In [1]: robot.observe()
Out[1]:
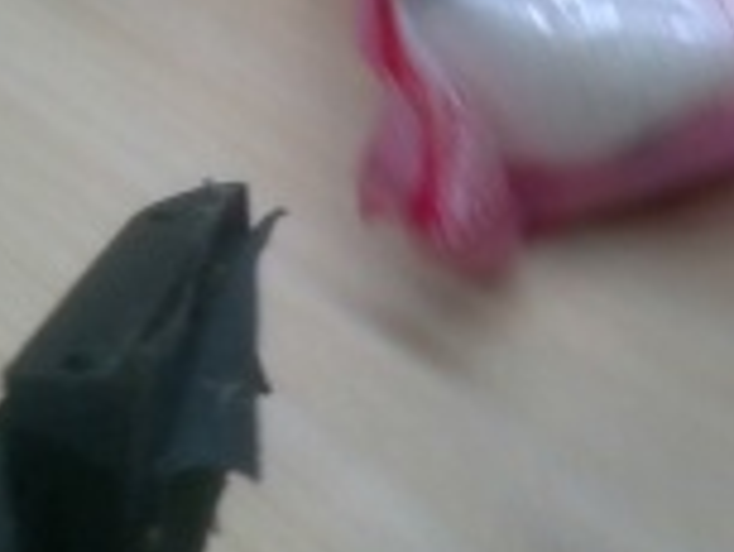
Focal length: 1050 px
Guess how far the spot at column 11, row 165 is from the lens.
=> I'd say 0.197m.
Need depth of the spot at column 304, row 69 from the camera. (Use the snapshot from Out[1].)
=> Roughly 0.203m from the viewpoint.
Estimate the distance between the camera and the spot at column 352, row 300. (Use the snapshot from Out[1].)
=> Around 0.174m.
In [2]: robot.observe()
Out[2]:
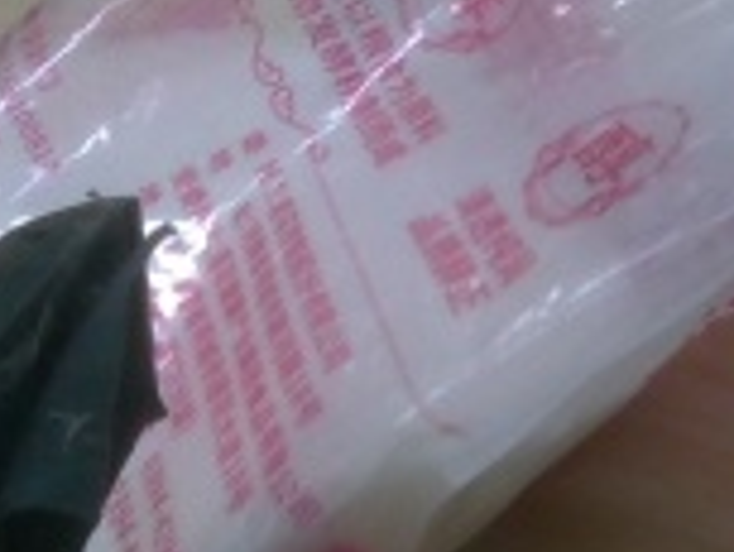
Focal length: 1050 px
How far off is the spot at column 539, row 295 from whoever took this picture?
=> Looks like 0.106m.
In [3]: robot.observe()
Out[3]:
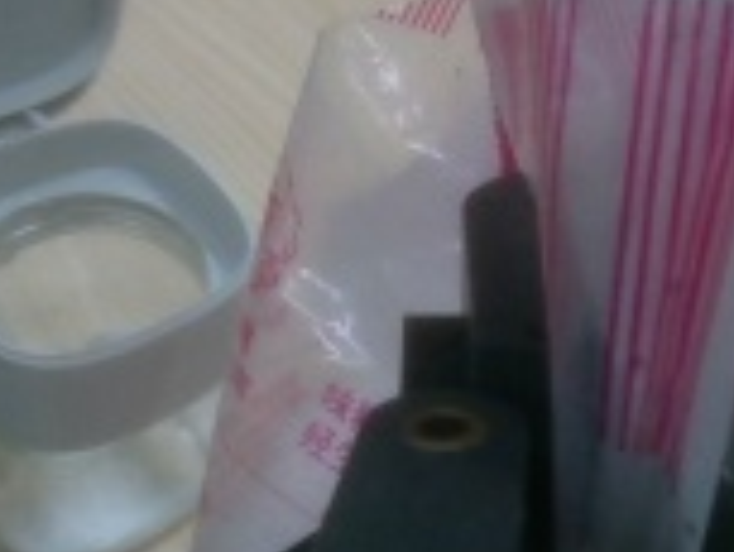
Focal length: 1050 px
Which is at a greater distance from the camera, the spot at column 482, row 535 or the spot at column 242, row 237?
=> The spot at column 242, row 237.
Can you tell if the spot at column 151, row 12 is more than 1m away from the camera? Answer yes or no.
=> no
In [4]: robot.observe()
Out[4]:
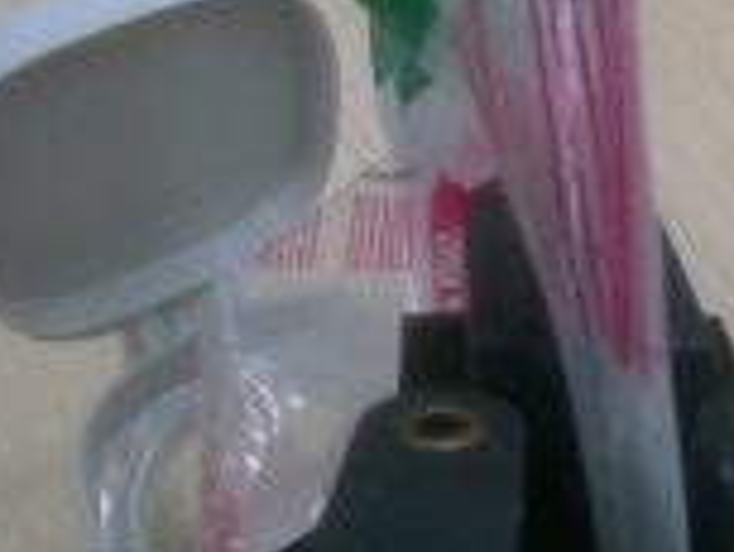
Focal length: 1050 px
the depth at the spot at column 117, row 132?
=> Roughly 0.182m.
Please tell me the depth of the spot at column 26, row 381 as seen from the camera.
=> Its depth is about 0.323m.
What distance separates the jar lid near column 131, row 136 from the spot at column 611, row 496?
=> approx 0.130m
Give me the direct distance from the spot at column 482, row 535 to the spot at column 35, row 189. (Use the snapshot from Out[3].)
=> Close to 0.244m.
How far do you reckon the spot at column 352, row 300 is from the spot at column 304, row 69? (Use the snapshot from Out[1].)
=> Around 0.054m.
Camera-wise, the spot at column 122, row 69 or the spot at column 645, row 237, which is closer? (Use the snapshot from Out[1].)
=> It looks like the spot at column 645, row 237 is nearer.
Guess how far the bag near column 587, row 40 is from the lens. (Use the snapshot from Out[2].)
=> Maybe 0.124m.
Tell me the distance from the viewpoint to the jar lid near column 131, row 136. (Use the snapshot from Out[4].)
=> Roughly 0.185m.
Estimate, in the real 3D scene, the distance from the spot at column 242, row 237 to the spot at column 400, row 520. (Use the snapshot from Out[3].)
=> roughly 0.206m
